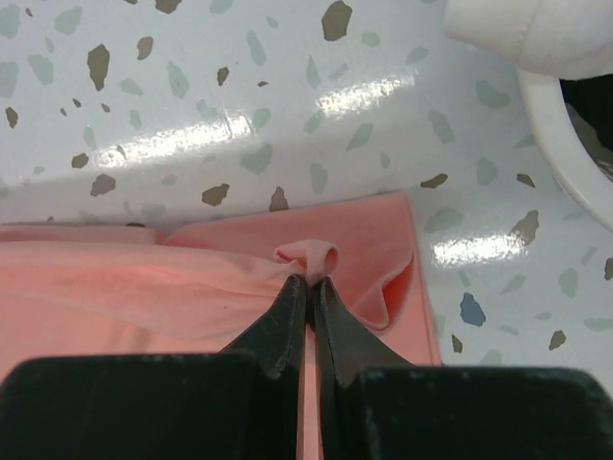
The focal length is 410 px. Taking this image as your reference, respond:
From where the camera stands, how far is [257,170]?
236 mm

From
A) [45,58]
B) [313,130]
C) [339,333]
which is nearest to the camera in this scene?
[339,333]

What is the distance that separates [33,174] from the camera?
0.270 m

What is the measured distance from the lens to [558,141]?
121 millimetres

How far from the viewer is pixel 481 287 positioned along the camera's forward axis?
0.742ft

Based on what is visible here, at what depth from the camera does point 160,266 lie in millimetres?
246

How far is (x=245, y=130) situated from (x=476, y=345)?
0.183m

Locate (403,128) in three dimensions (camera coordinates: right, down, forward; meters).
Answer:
(0.051, -0.053, 0.213)

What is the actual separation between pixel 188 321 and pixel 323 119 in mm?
149

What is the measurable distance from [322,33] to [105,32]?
0.411 ft

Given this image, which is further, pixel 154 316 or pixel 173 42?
pixel 154 316

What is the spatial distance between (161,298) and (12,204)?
126 millimetres

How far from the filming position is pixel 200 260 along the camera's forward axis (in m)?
0.228

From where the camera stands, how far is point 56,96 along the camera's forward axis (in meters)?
0.251

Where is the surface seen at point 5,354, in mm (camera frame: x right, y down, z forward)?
(-241, 100, 326)

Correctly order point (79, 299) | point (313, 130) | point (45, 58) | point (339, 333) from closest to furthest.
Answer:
point (339, 333), point (313, 130), point (45, 58), point (79, 299)

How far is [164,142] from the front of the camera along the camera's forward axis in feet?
0.800

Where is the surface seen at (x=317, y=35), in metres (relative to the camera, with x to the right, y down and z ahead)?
(0.006, -0.099, 0.210)

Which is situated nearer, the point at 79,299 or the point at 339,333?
the point at 339,333

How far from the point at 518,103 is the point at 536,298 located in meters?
0.105

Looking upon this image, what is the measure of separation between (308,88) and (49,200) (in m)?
0.189

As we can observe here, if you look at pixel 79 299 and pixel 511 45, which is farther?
pixel 79 299

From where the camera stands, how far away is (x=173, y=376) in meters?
0.033
